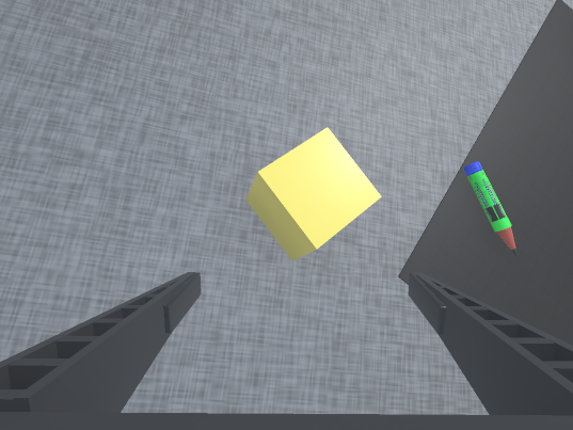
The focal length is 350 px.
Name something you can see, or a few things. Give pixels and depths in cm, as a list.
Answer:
- marker (490,204): 29.7 cm
- cube (311,194): 21.1 cm

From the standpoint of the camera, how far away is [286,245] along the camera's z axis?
0.246 meters

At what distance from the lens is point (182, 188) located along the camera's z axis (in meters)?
0.251

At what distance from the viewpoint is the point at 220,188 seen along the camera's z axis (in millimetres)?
258

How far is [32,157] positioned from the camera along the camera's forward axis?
0.233 meters

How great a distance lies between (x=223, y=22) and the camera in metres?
0.293

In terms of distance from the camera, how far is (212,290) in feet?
0.784

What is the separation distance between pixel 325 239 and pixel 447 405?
0.168 metres

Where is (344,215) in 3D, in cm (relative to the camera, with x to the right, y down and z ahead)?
(3.5, 0.0, 21.2)

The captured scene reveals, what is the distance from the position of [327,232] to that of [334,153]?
0.052 meters

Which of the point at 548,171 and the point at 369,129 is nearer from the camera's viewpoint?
the point at 369,129

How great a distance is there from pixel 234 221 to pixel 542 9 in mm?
457

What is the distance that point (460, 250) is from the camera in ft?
0.958

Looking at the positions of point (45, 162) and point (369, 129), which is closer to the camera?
point (45, 162)

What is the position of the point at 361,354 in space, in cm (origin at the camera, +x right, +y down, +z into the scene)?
(5.4, 10.1, 25.2)

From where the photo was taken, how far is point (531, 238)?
0.314 m

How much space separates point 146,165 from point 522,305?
1.062 feet
